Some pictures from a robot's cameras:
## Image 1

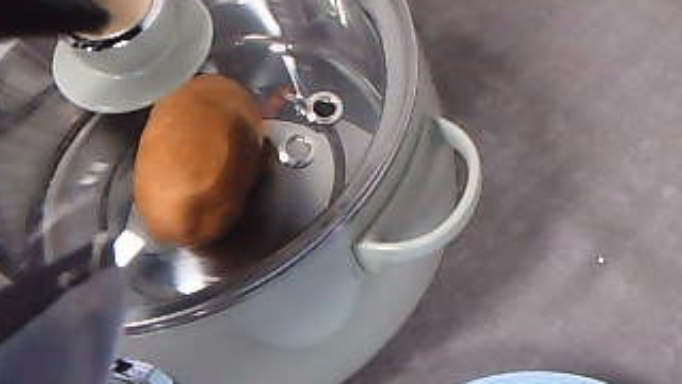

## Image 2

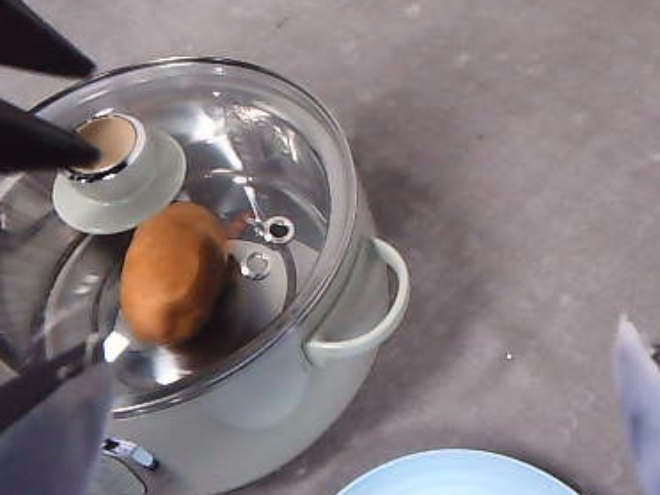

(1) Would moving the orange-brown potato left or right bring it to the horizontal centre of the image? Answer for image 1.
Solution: right
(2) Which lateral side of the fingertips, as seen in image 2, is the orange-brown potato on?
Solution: left
